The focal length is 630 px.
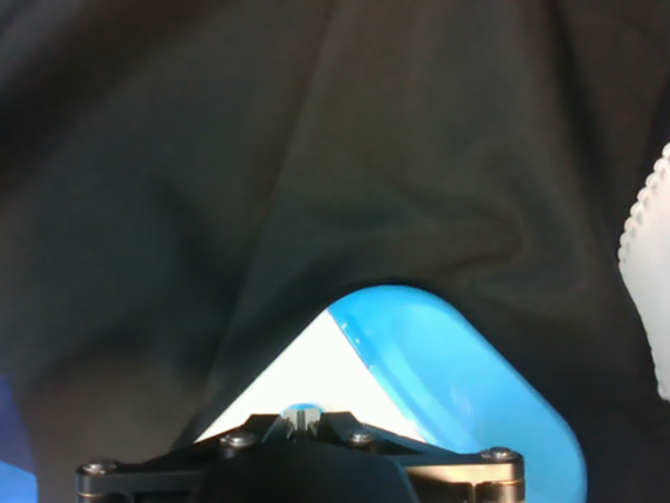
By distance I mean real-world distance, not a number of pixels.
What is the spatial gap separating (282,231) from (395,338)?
71 mm

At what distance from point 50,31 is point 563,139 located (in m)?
0.240

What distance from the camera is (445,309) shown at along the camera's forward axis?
290mm

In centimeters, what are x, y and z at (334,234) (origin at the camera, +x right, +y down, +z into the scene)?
(0.0, -0.8, 29.6)

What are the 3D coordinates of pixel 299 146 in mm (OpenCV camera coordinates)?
(-17, -49, 294)

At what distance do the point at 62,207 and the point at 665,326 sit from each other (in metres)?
0.283

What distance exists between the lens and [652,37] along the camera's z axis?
314 mm

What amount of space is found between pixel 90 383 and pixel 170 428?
0.041 metres

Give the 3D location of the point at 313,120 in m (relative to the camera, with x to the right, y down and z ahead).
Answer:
(-0.010, -0.061, 0.295)

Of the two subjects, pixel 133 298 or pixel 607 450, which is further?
pixel 607 450

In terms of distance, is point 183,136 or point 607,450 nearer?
point 183,136

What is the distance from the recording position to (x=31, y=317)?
27.7cm

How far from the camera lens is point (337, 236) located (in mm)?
296

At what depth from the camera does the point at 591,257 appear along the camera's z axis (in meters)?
0.304

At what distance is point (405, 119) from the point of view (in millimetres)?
299

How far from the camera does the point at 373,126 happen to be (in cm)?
29.8

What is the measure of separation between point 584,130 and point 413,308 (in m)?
0.120

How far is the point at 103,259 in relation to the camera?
0.282m

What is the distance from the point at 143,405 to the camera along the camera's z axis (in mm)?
284

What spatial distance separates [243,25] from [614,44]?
17.9 centimetres

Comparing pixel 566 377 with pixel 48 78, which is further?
pixel 566 377
